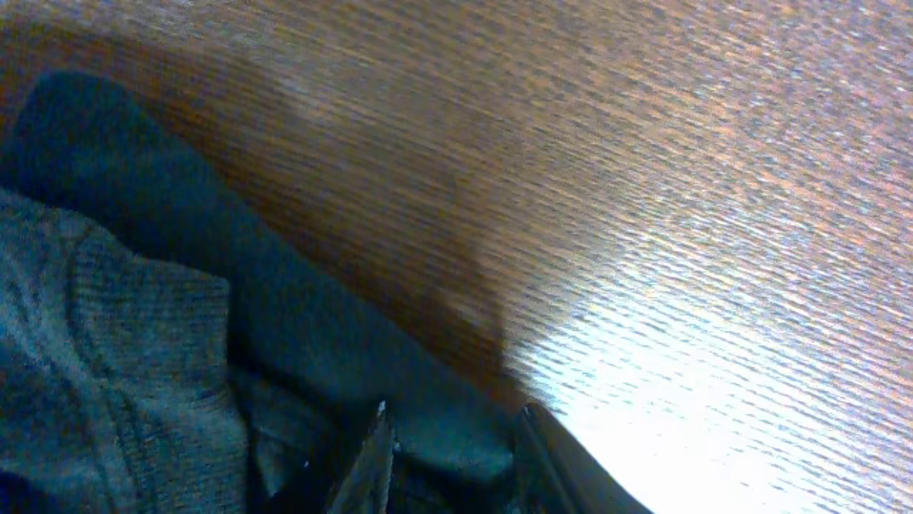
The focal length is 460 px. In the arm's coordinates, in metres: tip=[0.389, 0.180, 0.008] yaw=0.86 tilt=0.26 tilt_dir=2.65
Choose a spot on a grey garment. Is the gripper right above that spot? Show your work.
Grey garment: pixel (124, 434)
Spot straight below the gripper: (452, 415)
Gap right in the picture ~ -0.069 m
Gap up in the picture ~ -0.004 m
Picture right, in the arm's axes = (cos(yaw), sin(yaw)) = (cos(0.86), sin(0.86)) = (0.652, 0.758)
Picture up, in the arm's axes = (-sin(yaw), cos(yaw)) = (-0.758, 0.652)
Move = gap right * picture right + gap up * picture up = -0.069 * (0.652, 0.758) + (-0.004) * (-0.758, 0.652) = (-0.042, -0.055) m
Target = tip + move = (0.389, 0.180) + (-0.042, -0.055) = (0.347, 0.125) m
Length of the move = sqrt((-0.042)**2 + (-0.055)**2) = 0.069 m
Lined up (within 0.02 m)? 0.069 >= 0.02, so no
